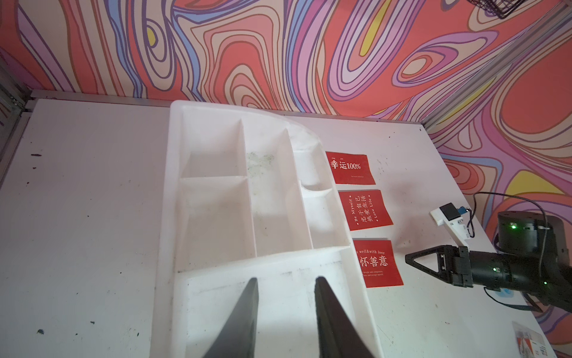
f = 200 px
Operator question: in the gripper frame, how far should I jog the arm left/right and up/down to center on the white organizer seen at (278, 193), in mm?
Left by 9 mm; down by 31 mm.
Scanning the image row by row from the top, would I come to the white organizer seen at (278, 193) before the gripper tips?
Yes.
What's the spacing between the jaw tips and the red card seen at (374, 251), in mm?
447 mm.
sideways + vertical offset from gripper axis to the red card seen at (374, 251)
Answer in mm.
Right by 207 mm; down by 275 mm.
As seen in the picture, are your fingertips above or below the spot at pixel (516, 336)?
Above.
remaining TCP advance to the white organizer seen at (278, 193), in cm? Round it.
13 cm.
